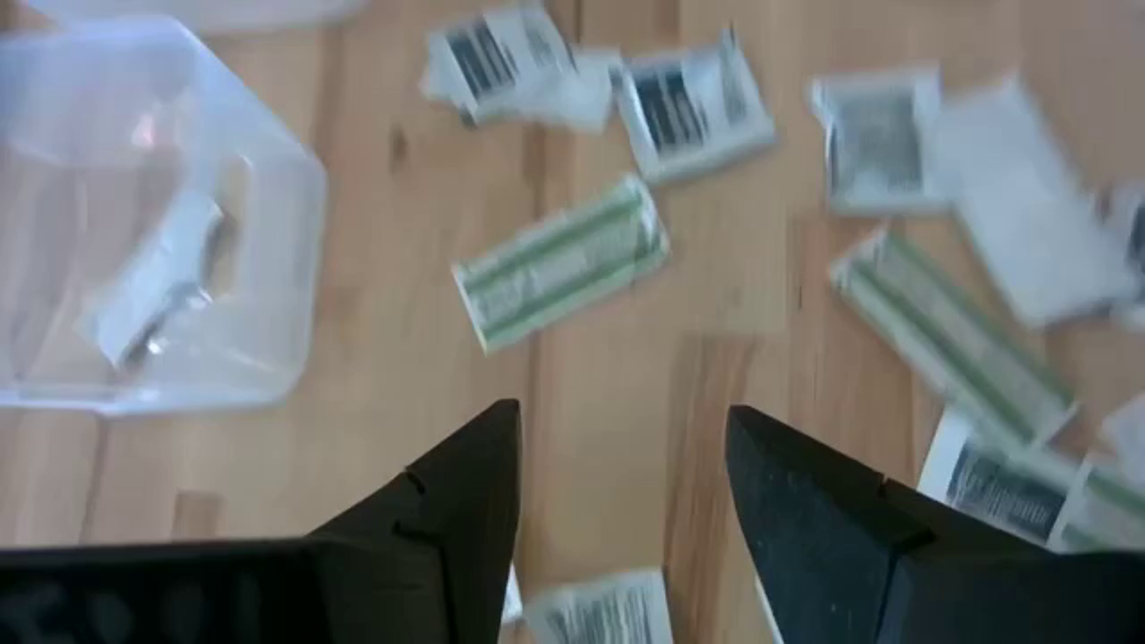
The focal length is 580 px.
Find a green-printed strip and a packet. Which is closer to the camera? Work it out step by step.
Green-printed strip: pixel (861, 265), depth ≈ 21.8 cm
Packet: pixel (693, 113), depth ≈ 24.0 cm
Comparison: 21.8 < 24.0
Answer: green-printed strip
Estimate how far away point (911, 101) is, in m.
0.23
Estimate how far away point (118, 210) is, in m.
0.29
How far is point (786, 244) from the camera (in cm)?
22.7
